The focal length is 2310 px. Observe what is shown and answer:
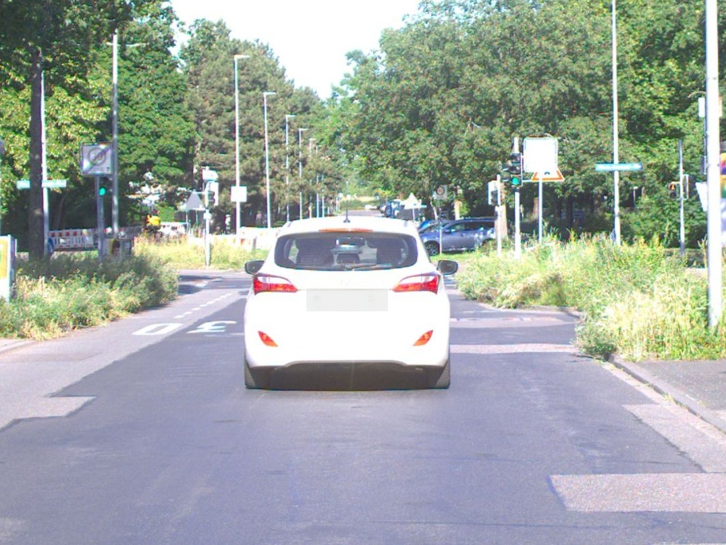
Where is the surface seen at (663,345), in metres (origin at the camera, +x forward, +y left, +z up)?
(23.76, -3.10, -0.75)

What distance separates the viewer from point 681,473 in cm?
1389

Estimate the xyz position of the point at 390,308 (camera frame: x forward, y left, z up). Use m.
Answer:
(18.98, -0.23, -0.30)

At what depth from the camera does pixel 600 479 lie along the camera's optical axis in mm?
13378

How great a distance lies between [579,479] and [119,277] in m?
28.8

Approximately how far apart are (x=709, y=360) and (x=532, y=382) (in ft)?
9.26

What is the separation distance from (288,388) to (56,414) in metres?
2.56

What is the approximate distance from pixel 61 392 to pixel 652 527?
9891 millimetres

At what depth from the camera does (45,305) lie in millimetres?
31494

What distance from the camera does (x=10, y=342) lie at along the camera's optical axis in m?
29.0

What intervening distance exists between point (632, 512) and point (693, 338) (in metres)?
11.7

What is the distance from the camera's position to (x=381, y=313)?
18.9 m

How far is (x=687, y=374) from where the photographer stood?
70.0ft

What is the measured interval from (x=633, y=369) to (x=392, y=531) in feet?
38.7

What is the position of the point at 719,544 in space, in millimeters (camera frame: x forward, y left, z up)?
(10907, -1690, -1280)

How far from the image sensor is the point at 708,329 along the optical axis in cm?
2340

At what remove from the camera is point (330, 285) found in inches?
748

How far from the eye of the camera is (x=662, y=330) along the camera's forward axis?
23.9m
